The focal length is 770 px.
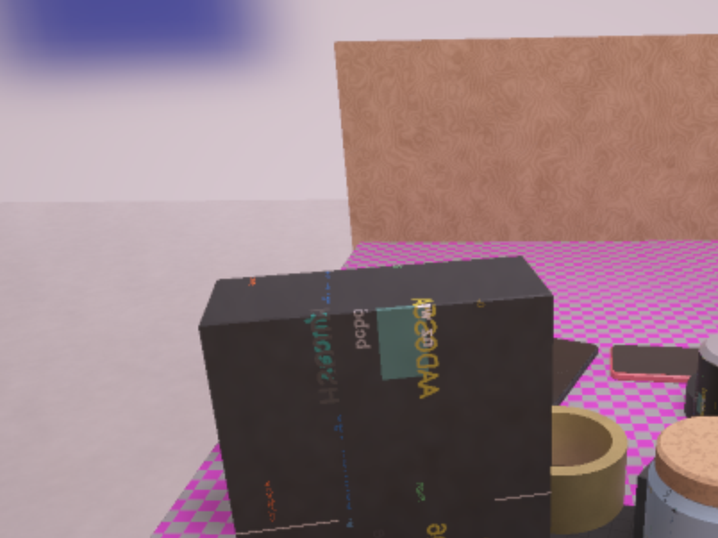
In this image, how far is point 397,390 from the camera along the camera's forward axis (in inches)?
14.16

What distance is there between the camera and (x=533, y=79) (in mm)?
1103

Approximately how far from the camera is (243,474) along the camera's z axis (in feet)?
1.213

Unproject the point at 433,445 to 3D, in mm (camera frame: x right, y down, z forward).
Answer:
(36, 86, 370)

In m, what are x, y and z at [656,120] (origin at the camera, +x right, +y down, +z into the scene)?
(0.430, -0.216, 1.082)

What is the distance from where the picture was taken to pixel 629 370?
0.712 meters

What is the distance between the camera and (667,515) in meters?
0.343

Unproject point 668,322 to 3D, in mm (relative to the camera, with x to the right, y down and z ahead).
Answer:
(353, 60, 835)

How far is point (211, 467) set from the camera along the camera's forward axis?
640 millimetres

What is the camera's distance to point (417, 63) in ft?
3.712

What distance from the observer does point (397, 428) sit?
14.40 inches

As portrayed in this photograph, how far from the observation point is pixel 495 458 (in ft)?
1.225
